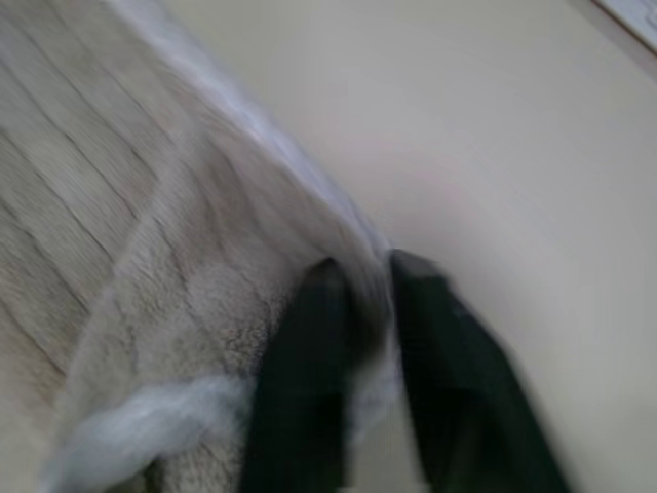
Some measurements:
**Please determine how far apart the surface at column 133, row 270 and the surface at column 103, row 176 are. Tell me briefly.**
Looks like 32 millimeters.

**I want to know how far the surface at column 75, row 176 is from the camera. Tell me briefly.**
Close to 104 millimeters.

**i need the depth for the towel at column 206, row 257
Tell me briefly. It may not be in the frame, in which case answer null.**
Looks like 91 millimeters.

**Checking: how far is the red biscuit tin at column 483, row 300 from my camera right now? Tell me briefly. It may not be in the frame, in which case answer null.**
null

